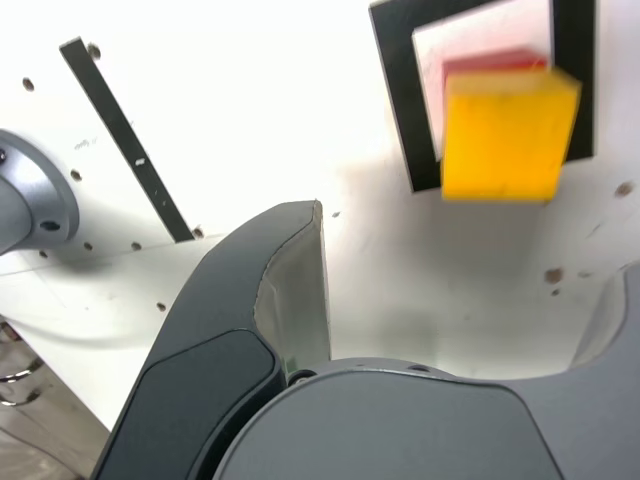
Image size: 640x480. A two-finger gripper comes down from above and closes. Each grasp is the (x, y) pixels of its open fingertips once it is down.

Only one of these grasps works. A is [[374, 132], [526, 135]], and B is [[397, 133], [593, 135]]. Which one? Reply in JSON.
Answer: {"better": "B", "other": "finger_hits_object"}

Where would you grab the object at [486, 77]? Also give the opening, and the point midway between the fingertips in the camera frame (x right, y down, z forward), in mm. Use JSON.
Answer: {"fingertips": [[414, 126], [577, 119]], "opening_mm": 63, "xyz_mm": [72, -49, 160]}

